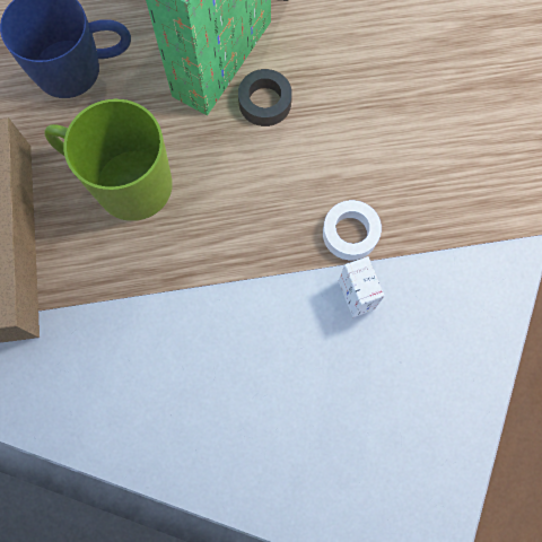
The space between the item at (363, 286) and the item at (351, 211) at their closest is 13mm.
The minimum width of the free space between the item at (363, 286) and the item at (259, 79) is 170mm.
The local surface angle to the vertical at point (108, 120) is 3°.
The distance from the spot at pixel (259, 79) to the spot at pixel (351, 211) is 162mm.
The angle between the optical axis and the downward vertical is 15°.
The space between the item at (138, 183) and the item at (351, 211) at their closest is 149mm.
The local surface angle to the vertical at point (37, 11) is 3°.
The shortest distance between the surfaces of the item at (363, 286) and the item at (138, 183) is 177mm.
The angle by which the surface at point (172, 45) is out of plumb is 0°.
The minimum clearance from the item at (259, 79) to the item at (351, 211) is 107mm.
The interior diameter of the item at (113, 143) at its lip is 78mm.
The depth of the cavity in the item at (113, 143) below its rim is 89mm.
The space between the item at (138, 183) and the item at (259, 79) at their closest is 90mm.
